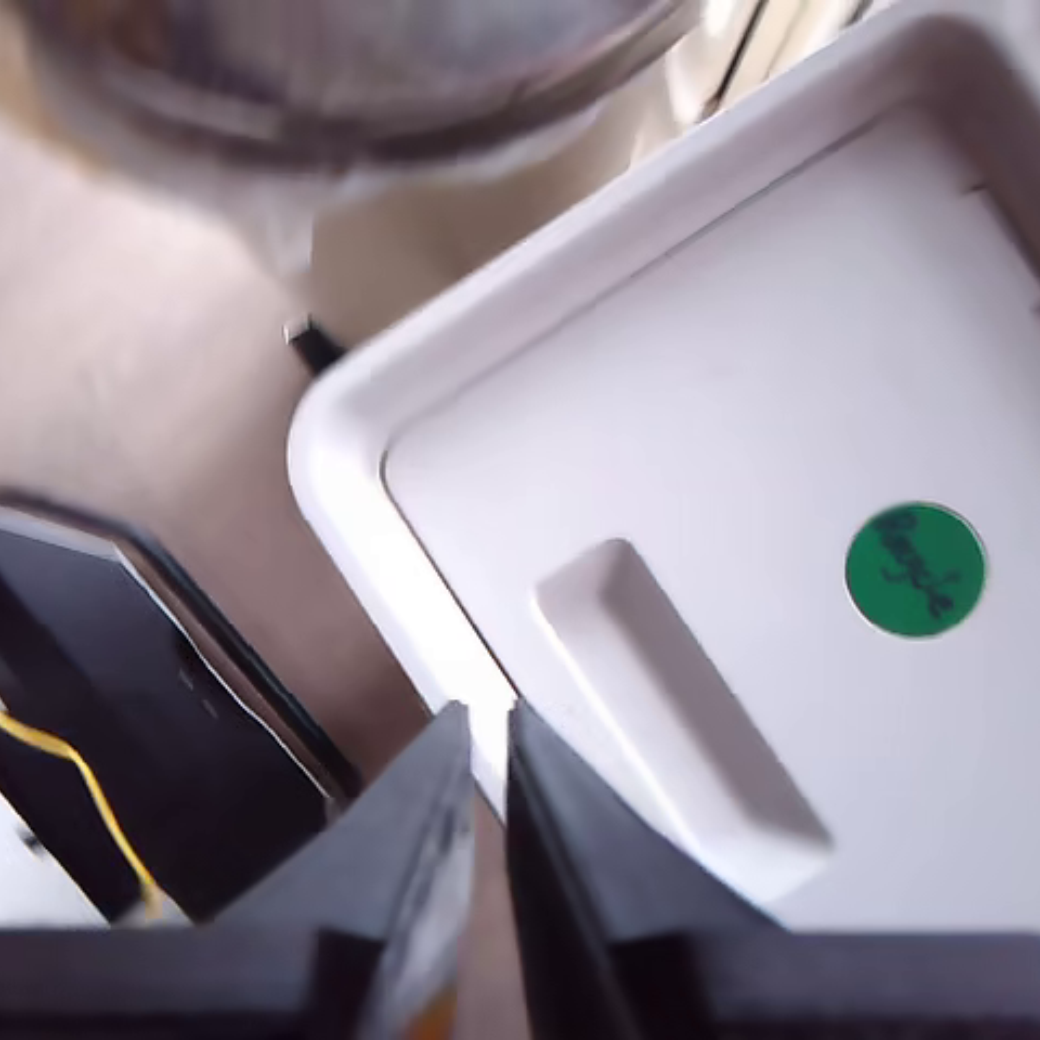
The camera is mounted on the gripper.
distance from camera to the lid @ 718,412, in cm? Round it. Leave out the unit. 26
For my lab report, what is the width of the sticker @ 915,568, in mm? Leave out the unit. 35
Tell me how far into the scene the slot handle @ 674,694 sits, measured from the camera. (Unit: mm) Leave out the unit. 261
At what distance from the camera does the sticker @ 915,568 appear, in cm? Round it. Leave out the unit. 26
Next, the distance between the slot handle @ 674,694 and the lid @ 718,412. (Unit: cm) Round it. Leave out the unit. 8
